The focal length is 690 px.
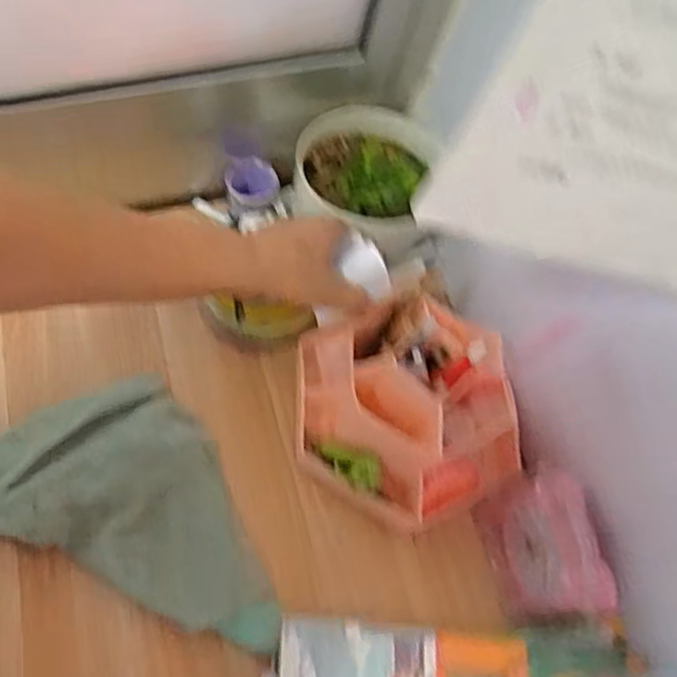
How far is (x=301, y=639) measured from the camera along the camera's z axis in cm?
53.4

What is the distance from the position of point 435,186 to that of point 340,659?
355 mm

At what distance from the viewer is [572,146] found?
34.2 cm

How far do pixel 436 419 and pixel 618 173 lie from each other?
0.244m

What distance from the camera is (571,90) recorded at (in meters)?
0.324

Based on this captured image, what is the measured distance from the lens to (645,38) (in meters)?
0.312

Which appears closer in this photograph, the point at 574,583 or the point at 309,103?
the point at 574,583

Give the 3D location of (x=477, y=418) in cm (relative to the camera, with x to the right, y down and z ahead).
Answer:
(9.4, 5.3, 56.8)

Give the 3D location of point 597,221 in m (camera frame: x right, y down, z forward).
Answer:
(0.121, -0.061, 0.374)

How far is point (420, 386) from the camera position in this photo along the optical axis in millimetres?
548

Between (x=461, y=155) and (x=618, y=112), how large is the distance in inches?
2.65

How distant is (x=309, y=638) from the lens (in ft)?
1.758

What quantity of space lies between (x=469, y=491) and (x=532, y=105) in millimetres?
356

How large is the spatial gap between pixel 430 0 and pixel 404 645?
51.5 centimetres

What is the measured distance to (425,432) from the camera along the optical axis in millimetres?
553

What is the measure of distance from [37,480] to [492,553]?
1.201ft

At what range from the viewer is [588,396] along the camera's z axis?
572 mm

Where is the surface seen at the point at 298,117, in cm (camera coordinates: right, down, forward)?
(-4.4, -22.5, 68.3)

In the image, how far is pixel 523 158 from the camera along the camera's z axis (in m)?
0.342
